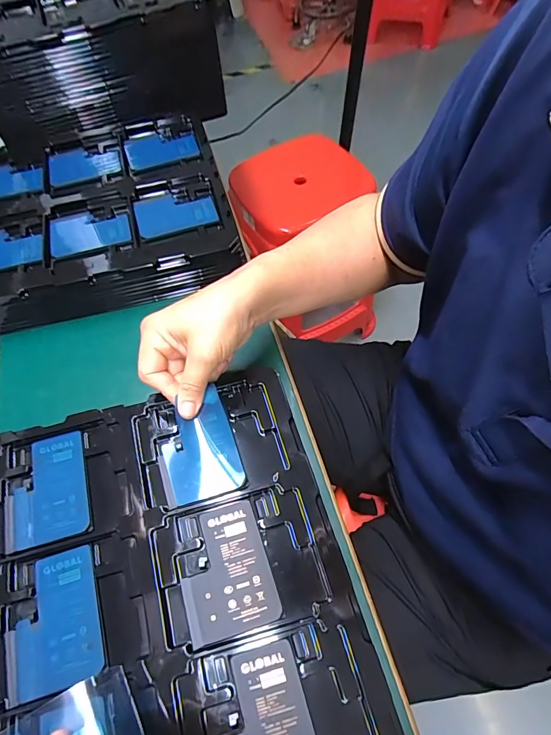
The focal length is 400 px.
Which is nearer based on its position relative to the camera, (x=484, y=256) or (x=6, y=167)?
(x=484, y=256)

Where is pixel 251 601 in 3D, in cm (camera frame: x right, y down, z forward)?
(-1.7, 17.0, 26.5)

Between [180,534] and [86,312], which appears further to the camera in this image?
[86,312]

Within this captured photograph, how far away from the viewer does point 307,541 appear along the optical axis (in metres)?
0.288

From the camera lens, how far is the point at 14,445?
0.326 meters

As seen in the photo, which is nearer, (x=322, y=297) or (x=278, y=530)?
(x=278, y=530)

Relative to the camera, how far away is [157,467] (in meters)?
0.323

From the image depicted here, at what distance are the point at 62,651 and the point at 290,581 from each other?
0.167 metres

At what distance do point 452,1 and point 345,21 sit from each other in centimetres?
45.7

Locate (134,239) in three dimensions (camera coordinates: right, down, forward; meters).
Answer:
(-0.158, -0.138, 0.457)

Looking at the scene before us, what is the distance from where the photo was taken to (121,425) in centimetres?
33.6

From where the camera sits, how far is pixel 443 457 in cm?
33.6

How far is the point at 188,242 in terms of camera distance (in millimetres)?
451

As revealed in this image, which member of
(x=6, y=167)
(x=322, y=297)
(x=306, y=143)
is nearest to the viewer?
(x=322, y=297)

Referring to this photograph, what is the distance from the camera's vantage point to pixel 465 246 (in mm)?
274

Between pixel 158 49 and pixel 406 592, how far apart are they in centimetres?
73.1

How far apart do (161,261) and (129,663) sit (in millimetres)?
361

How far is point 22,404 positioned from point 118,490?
168mm

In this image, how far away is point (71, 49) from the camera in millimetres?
526

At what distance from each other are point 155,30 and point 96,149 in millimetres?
156

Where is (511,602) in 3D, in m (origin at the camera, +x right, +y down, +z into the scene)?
(0.173, 0.174, 0.278)

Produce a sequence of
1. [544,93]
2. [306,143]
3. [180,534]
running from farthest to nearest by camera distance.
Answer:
[306,143] → [180,534] → [544,93]

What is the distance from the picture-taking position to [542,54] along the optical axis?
207 mm
